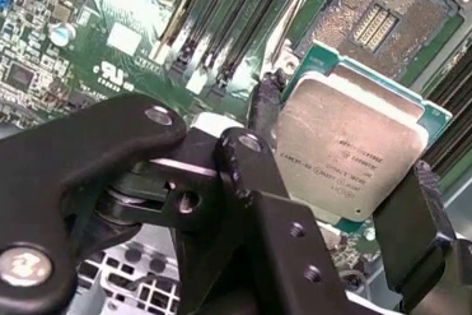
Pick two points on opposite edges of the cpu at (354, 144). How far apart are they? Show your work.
True span ≈ 4.2 cm
Edges: (281, 105), (406, 172)
Span in the image = √((406 - 281)² + (172 - 105)²) = 142 px
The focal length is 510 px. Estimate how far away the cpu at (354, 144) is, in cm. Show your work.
Depth = focal length · true span / span in the image = 510 · 4.2 / 142 = 15.1 cm
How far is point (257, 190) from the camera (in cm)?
9.4
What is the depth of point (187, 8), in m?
0.226
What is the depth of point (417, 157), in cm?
14.8
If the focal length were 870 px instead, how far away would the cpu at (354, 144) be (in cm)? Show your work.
Depth = focal length · true span / span in the image = 870 · 4.2 / 142 = 25.7 cm
